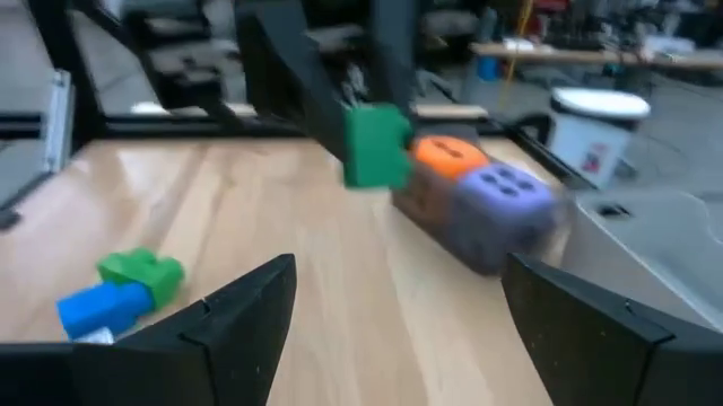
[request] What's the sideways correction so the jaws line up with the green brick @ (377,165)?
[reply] 0.5 cm to the left.
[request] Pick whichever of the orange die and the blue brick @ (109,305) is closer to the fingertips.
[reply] The blue brick.
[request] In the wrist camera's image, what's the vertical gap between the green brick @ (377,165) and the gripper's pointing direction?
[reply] 1.9 cm up.
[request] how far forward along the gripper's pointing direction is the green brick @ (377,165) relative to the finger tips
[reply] Approx. 4.6 cm.
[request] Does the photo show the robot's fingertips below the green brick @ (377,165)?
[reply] Yes.
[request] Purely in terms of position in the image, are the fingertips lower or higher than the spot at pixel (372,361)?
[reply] Higher.
